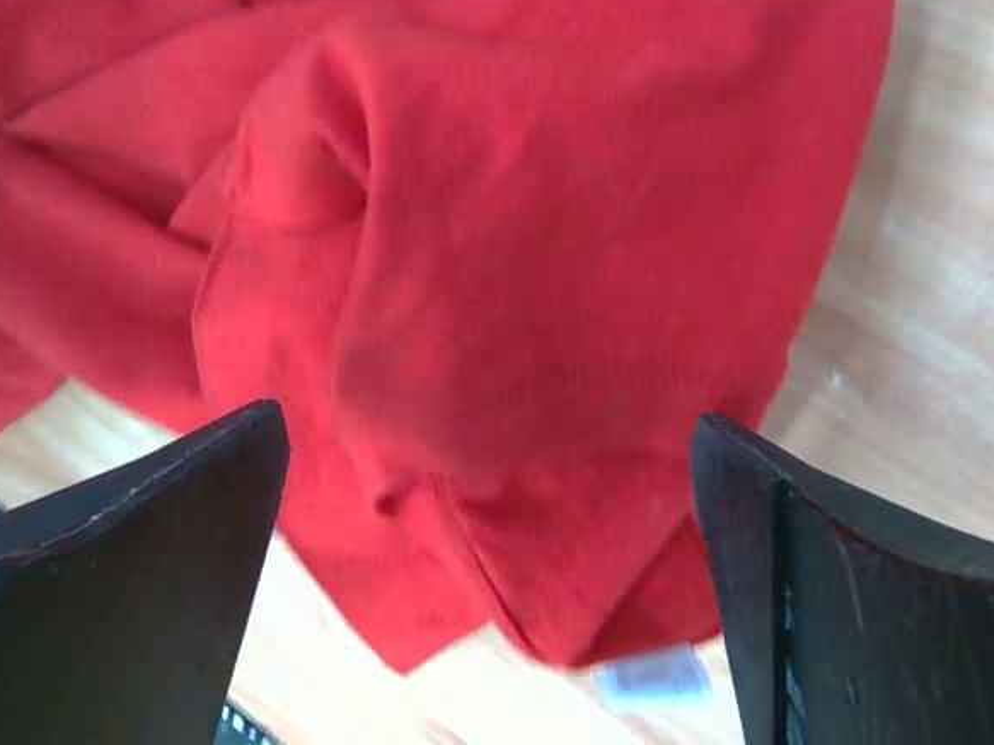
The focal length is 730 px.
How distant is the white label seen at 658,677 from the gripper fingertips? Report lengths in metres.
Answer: about 0.080 metres
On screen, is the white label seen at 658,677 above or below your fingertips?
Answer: below
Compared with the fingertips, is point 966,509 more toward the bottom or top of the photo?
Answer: bottom
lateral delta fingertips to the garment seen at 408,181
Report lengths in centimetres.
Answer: left: 1.3 centimetres
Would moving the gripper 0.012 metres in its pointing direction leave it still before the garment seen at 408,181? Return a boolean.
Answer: true
